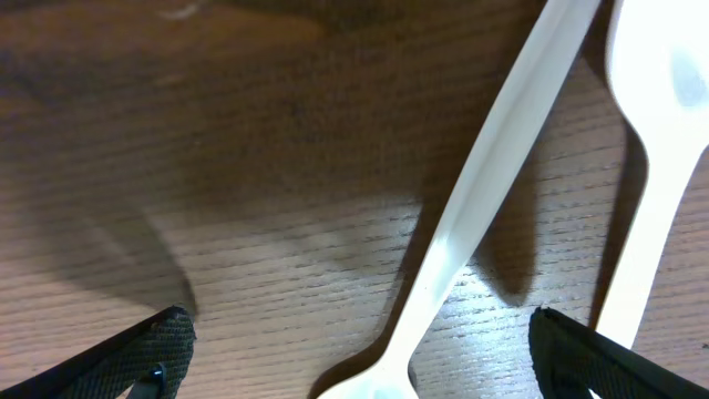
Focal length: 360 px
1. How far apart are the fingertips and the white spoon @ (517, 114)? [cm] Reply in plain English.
The white spoon @ (517, 114) is located 6.5 cm from the end effector's fingertips.
